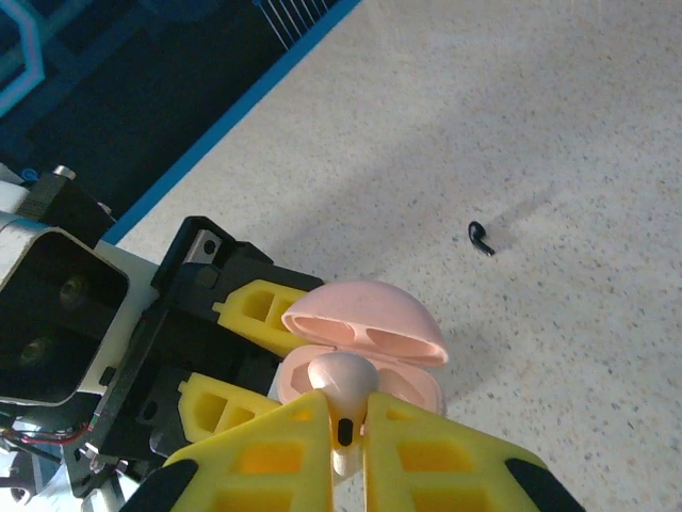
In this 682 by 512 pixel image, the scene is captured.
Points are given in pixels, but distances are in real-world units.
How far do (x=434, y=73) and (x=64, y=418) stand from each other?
0.551m

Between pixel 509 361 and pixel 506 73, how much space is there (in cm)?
32.3

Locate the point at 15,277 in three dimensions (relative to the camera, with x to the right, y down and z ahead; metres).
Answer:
(-0.076, 0.004, 0.095)

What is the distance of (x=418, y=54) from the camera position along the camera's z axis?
54.6 centimetres

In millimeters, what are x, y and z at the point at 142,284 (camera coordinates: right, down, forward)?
(-78, 9, 162)

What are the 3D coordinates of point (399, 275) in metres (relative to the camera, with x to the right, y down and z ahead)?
(0.050, 0.014, 0.367)

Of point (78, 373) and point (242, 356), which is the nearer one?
point (78, 373)

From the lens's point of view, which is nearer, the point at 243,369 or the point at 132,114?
the point at 243,369

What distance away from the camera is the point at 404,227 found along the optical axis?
1.296 feet

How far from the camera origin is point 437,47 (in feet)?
1.754

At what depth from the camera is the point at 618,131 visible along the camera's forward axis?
13.64 inches

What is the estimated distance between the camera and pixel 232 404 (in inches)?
5.03

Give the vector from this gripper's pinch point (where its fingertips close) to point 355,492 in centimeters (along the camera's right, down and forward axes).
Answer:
(0.7, 12.4, 19.1)

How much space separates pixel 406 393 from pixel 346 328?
0.024 meters

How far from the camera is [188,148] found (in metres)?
0.728

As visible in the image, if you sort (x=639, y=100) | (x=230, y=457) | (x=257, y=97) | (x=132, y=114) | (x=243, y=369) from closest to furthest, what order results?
(x=230, y=457) → (x=243, y=369) → (x=639, y=100) → (x=132, y=114) → (x=257, y=97)

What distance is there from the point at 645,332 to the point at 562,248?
0.081 m

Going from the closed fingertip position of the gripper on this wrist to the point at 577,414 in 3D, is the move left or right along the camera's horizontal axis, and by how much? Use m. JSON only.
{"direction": "right", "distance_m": 0.141}

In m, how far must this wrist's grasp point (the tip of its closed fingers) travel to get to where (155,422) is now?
0.074

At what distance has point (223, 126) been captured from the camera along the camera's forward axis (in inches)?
28.21

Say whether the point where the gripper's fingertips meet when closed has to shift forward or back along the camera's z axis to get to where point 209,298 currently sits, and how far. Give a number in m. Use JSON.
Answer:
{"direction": "forward", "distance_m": 0.053}

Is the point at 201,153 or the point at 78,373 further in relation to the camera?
the point at 201,153

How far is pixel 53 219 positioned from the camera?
0.375 ft

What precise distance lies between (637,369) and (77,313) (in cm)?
29.1

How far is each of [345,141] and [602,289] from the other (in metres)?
0.332

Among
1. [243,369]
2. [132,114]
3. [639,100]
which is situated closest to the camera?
[243,369]

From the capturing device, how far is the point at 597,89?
0.381 metres
